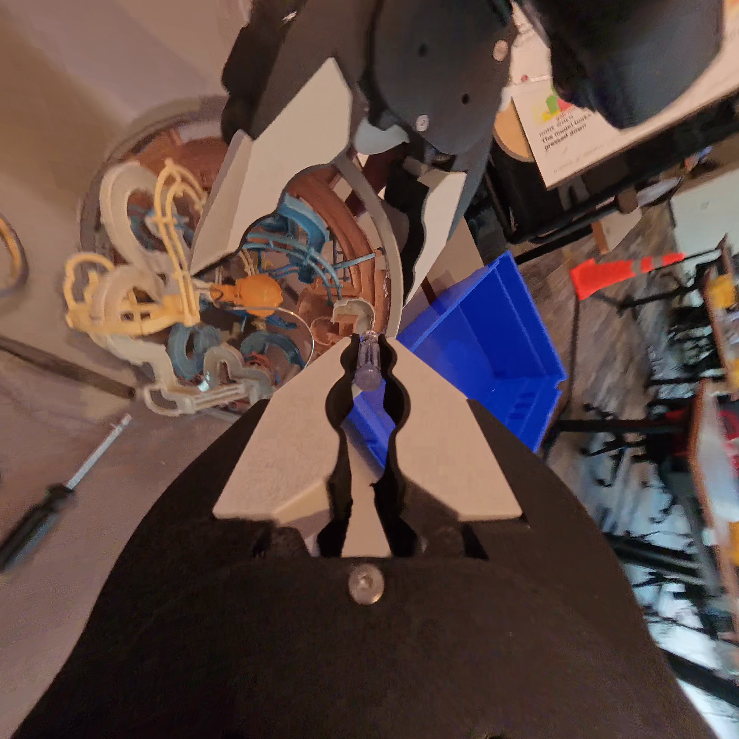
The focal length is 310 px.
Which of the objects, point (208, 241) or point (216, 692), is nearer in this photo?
point (216, 692)

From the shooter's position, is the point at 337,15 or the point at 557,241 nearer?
the point at 337,15

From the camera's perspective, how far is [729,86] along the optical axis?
0.294 metres

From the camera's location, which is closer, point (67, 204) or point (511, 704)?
point (511, 704)

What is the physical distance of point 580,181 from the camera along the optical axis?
1094 mm

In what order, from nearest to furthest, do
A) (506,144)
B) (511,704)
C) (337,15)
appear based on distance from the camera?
1. (511,704)
2. (337,15)
3. (506,144)

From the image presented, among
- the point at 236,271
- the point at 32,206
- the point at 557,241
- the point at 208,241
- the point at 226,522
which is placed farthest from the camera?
the point at 557,241

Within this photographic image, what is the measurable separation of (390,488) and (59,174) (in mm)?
400

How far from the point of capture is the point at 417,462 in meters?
0.075

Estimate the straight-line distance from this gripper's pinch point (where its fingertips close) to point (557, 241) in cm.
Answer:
193.8

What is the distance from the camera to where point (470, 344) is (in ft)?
1.631

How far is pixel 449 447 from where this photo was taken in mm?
79

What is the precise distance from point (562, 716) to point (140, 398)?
0.942 feet

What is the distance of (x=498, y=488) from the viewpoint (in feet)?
0.226

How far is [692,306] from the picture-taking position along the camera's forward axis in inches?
167.27

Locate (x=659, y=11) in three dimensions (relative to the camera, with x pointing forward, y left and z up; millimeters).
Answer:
(65, -61, 75)

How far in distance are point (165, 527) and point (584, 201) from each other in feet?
4.791

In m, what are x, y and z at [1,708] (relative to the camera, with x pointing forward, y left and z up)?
(0.183, 0.217, -0.200)

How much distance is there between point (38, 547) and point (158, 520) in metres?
0.235

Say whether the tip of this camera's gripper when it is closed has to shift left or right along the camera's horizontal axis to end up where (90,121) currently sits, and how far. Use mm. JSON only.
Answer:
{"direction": "left", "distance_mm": 222}

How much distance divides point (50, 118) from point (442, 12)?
0.297 m

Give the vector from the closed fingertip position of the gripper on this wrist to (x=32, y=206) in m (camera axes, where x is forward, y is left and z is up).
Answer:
(0.067, 0.239, 0.101)

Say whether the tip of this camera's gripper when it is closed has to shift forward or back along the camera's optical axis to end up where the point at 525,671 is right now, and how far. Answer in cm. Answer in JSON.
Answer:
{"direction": "back", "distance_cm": 11.2}

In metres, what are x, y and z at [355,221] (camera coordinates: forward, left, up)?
(0.192, 0.009, 0.092)

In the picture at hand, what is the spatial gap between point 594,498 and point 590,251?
2393 millimetres

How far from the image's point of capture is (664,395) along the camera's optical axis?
400.7 centimetres

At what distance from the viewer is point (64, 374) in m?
0.217
